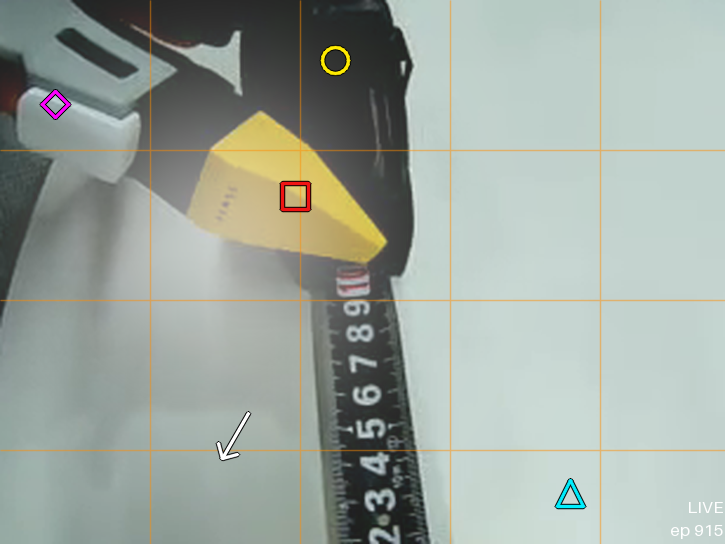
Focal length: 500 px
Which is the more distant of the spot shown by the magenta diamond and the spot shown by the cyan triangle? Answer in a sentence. Of the spot shown by the magenta diamond and the spot shown by the cyan triangle, the camera is farther from the spot shown by the cyan triangle.
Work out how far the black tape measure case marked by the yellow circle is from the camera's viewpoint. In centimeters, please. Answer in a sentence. The black tape measure case marked by the yellow circle sits 12.6 centimetres from the camera.
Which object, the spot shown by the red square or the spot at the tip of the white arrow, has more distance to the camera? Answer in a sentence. Of the spot shown by the red square and the spot at the tip of the white arrow, the one farther from the camera is the spot at the tip of the white arrow.
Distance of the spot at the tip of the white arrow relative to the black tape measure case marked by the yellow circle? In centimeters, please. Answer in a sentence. The distance separating the black tape measure case marked by the yellow circle and the spot at the tip of the white arrow is roughly 12.0 centimetres.
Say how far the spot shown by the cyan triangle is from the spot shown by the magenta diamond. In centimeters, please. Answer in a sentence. The distance separating the spot shown by the cyan triangle and the spot shown by the magenta diamond is roughly 17.3 centimetres.
